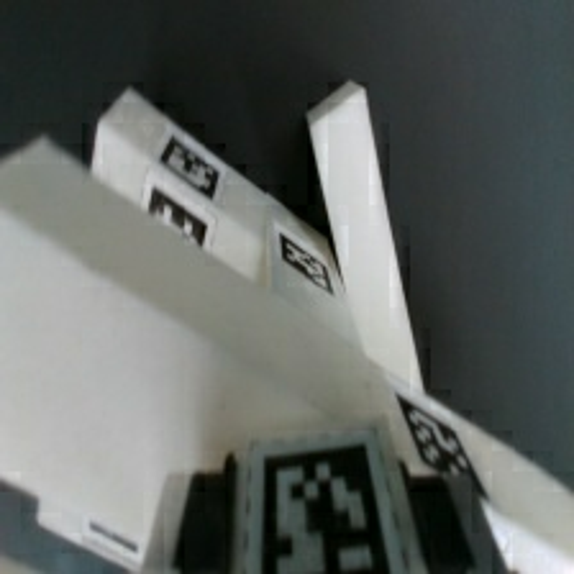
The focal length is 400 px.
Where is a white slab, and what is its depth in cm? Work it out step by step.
Location: (342, 131)
Endpoints: (337, 245), (390, 234)
Span in the image = √((390 − 337)² + (245 − 234)²) = 54 px
Real span ≈ 2.0 cm
Distance from the camera = focal length × real span / span in the image = 400 × 2.0 / 54 = 14.8 cm
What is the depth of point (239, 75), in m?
0.167
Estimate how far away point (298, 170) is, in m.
0.175
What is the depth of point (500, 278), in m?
0.186
